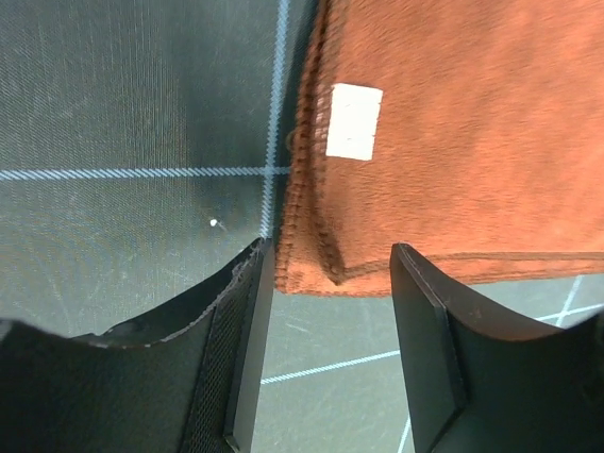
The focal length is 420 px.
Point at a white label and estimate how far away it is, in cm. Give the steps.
Position in the image: (355, 104)
Opposite edges: (349, 157), (358, 86)
Size in the image = √((358 − 349)² + (157 − 86)²) = 72 px
Physical size ≈ 2.6 cm
Depth = focal length × physical size ÷ size in the image = 420 × 2.6 ÷ 72 = 15.2 cm
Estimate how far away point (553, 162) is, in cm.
20.5
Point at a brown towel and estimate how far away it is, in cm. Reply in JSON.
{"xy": [523, 60], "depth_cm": 17.2}
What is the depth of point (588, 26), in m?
0.179
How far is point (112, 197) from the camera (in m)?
0.135
